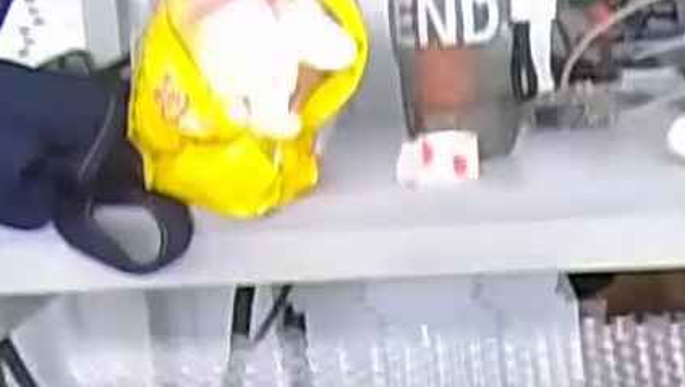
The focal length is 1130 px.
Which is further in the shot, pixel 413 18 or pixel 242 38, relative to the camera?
pixel 413 18

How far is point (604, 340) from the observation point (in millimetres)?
1020

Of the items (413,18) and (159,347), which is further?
(159,347)

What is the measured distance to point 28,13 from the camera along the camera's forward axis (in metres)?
0.954

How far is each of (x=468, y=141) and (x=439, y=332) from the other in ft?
1.491

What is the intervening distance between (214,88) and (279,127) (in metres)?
0.040

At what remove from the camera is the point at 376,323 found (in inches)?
41.78

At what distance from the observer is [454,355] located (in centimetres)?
105.5

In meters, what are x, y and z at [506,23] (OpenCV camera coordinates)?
(0.096, -0.100, 0.674)

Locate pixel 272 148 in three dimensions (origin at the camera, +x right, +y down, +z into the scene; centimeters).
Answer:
(-3.6, -2.4, 58.8)

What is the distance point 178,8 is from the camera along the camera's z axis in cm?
55.2

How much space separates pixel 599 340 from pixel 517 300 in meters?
0.081

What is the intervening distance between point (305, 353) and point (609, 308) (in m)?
0.279

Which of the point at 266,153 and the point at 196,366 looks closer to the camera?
the point at 266,153

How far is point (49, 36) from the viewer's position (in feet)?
3.177

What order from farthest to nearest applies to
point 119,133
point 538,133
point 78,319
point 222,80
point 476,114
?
point 78,319
point 538,133
point 476,114
point 119,133
point 222,80

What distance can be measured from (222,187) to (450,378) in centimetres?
51.6

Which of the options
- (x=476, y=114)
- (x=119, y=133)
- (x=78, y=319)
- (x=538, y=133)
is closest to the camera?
(x=119, y=133)

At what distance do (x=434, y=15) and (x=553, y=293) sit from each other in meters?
0.441

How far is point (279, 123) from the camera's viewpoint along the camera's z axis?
23.13 inches

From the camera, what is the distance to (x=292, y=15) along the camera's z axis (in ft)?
1.941

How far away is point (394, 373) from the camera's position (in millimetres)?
1057

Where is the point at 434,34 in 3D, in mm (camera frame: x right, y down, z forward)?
(55, -95, 685)
